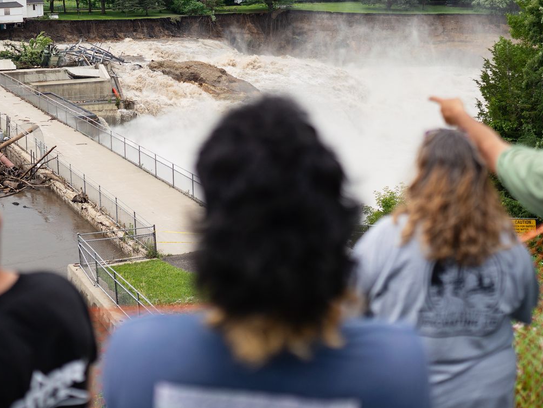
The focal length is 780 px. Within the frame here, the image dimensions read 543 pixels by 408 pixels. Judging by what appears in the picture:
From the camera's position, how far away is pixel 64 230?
22.2 metres

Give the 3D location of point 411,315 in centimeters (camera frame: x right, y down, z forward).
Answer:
(47, 37, 264)

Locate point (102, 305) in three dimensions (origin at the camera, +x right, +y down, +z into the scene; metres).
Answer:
(-3.15, 1.88, 14.47)

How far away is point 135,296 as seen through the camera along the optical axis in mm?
13341

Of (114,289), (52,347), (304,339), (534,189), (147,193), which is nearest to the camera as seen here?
(304,339)

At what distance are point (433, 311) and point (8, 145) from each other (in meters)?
27.6

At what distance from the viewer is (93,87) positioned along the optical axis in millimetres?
43594

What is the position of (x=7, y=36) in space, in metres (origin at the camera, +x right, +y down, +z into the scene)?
(-24.05, -15.28, 69.60)

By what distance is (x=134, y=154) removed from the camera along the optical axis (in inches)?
1125

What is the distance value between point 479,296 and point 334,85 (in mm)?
52299

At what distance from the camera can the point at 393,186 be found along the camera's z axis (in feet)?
114

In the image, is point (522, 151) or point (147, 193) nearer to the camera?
point (522, 151)

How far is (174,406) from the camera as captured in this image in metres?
1.69

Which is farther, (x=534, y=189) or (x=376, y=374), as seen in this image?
(x=534, y=189)

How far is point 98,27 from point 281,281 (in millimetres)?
74823

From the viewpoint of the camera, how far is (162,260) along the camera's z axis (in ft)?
56.3

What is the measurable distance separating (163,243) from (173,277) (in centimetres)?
290

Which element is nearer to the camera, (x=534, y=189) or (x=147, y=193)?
(x=534, y=189)

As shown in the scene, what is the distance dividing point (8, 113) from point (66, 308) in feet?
110

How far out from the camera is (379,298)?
8.76ft

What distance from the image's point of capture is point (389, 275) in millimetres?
2627

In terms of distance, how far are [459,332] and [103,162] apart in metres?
24.7

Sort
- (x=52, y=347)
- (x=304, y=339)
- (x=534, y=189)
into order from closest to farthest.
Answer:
(x=304, y=339), (x=52, y=347), (x=534, y=189)
